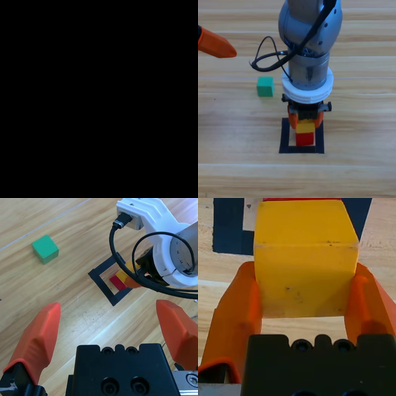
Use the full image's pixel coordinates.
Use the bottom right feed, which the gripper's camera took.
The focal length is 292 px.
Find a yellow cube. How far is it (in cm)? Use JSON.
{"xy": [305, 257], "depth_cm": 11.8}
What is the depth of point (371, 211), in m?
0.192
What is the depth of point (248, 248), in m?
0.207
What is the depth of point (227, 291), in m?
0.119
